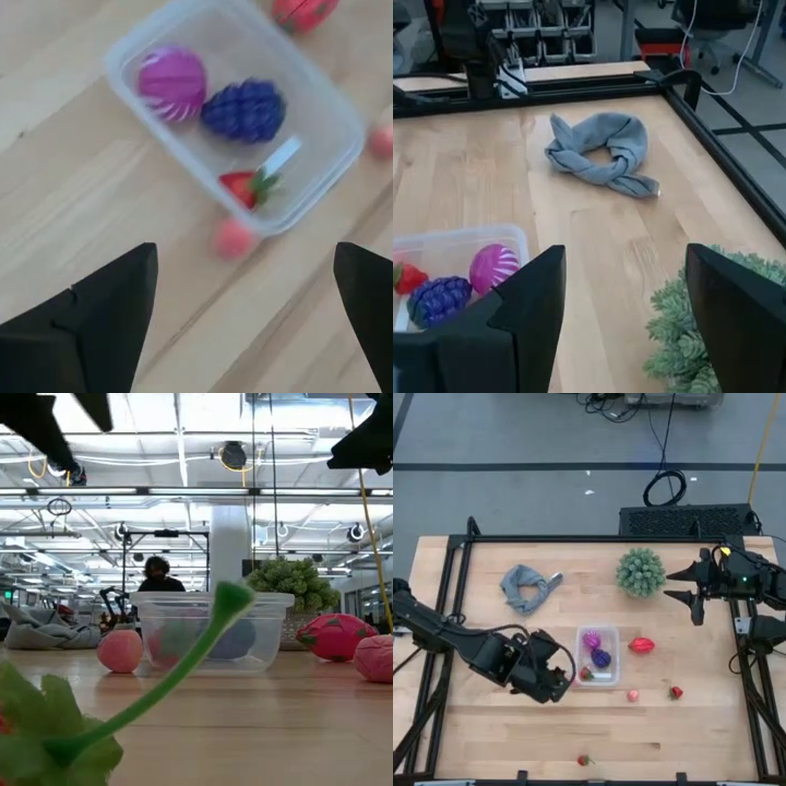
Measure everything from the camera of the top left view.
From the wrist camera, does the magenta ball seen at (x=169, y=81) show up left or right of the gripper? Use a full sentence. Compared with the jaws, the magenta ball seen at (x=169, y=81) is off to the left.
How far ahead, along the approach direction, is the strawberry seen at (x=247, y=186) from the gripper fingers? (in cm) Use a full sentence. In the gripper's forward direction, the gap from the tips to the strawberry seen at (x=247, y=186) measures 15.0 centimeters.
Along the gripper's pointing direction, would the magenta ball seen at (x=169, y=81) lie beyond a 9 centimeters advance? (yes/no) Yes.
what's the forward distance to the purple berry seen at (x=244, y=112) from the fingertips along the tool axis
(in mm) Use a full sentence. The forward distance from the fingertips along the approach axis to the purple berry seen at (x=244, y=112) is 166 millimeters.
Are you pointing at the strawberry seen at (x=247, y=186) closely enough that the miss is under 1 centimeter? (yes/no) No.
